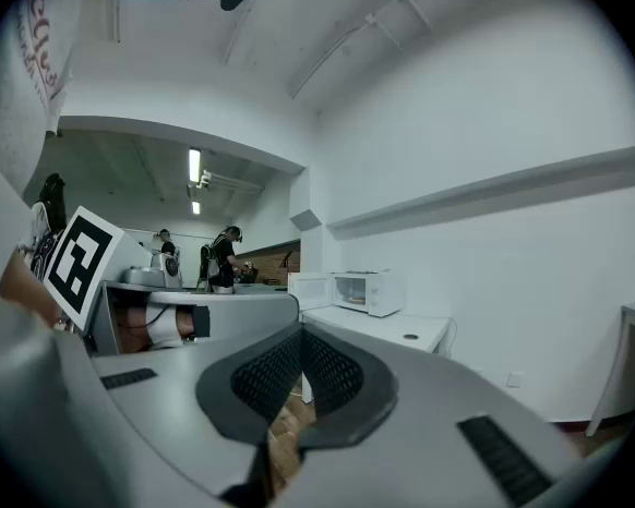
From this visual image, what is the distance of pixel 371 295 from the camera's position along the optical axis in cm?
95.4

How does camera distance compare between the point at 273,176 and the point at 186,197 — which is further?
the point at 186,197

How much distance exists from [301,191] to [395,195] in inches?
39.81

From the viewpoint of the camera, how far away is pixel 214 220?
539.1cm

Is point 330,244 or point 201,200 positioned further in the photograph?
point 201,200

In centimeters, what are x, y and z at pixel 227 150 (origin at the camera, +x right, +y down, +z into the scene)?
(-87.6, -100.9, 131.2)

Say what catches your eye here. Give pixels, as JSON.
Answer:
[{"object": "microwave", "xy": [366, 291]}]

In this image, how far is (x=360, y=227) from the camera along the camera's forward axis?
59.15 inches

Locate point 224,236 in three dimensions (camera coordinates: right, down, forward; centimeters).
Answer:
(-122.7, -23.0, 197.3)

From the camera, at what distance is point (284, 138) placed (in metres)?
1.537

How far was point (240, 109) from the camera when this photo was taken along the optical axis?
1.226 m

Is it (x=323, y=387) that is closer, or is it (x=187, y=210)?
(x=323, y=387)

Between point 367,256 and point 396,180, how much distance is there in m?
0.672

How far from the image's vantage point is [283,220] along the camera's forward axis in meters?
2.572

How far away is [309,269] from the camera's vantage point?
1.775m

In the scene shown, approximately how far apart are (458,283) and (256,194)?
13.218 ft

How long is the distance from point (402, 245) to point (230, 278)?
1896 millimetres

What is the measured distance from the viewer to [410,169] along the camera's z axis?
97.5cm
